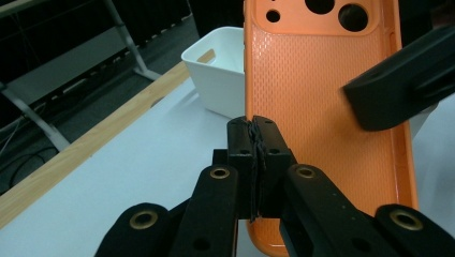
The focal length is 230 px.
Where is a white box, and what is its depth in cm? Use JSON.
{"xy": [213, 58], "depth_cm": 36.6}
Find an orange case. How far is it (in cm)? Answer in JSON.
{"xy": [307, 56], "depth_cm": 10.6}
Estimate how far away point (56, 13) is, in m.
1.51
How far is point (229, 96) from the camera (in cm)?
30.2
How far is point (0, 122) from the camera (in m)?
1.65
